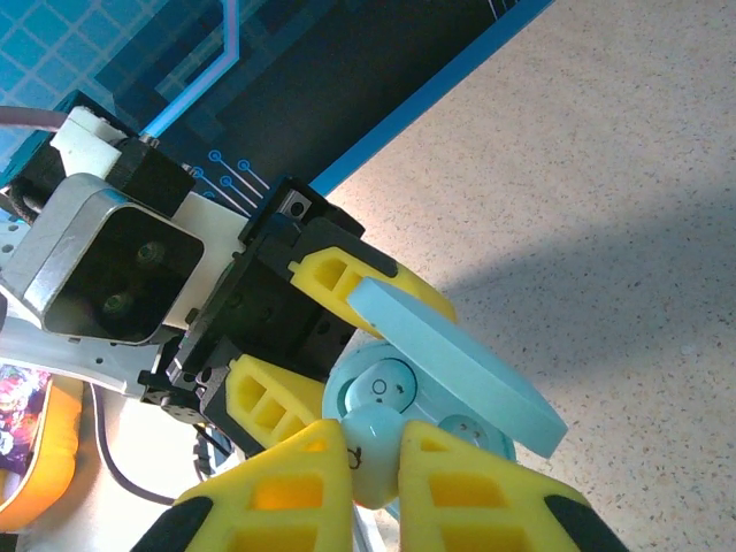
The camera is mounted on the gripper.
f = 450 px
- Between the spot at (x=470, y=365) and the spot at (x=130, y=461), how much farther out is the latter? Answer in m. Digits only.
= 0.516
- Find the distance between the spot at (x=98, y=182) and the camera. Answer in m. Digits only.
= 0.126
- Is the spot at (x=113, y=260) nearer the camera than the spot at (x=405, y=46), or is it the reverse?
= spot at (x=113, y=260)
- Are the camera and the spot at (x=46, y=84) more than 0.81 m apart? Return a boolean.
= False
